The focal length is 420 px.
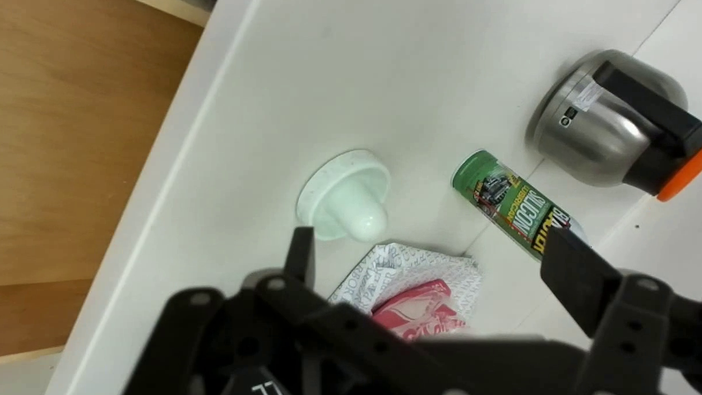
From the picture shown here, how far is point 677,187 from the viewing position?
53.5 centimetres

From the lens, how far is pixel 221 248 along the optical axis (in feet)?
1.253

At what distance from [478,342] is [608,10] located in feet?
1.914

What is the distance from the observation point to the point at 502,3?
1.287ft

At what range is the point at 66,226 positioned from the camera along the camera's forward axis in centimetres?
46.3

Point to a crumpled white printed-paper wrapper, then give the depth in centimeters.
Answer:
(399,263), 57.5 centimeters

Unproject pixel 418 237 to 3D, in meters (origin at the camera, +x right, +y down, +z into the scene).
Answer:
(0.102, 0.062, 0.648)

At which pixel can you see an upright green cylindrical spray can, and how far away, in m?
[510,202], 0.520 m

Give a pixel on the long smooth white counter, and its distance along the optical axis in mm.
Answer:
[321, 89], 327 mm

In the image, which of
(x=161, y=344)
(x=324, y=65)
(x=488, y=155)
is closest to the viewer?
(x=161, y=344)

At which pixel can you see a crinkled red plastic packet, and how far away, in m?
(420,310), 0.674 m

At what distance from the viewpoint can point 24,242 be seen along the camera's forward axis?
1.468 feet

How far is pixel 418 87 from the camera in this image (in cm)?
40.1

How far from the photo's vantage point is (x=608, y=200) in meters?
0.689

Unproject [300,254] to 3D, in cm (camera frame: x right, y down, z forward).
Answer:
(-1.6, 1.8, 13.3)

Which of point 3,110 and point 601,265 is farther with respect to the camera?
point 3,110

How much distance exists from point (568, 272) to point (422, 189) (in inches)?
16.01

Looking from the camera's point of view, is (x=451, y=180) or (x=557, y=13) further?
(x=451, y=180)

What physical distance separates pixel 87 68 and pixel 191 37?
9.8 cm

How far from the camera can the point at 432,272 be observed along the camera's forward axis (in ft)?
2.260

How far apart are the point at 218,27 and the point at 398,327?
506 millimetres
